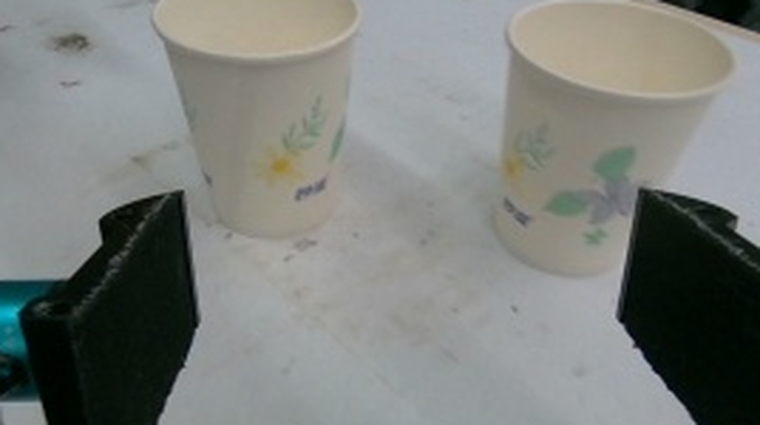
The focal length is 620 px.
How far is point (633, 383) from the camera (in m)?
0.197
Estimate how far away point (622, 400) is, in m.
0.192
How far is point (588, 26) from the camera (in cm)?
22.5
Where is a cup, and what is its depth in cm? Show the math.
Position in the image: (622, 72)
Endpoints: (604, 271), (624, 0)
Size in pixels = √((624 - 604)² + (271 - 0)²) = 272 px
Real size ≈ 9.8 cm
Depth = focal length · real size / size in pixels = 620 · 9.8 / 272 = 22.3 cm
